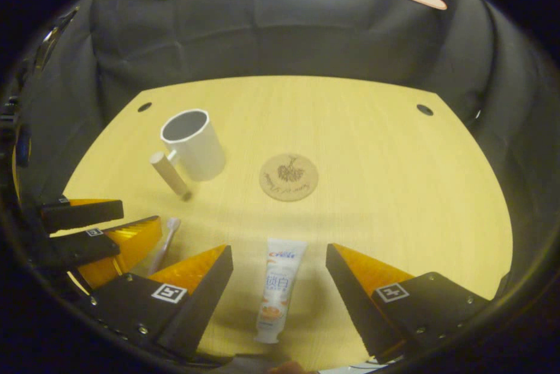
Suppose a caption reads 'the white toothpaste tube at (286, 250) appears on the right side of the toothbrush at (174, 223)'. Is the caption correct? Yes
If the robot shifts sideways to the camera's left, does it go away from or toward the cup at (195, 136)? Toward
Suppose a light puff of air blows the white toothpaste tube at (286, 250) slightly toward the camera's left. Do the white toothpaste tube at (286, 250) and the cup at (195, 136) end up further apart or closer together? Closer together
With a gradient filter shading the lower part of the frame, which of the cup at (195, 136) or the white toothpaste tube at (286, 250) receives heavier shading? The white toothpaste tube
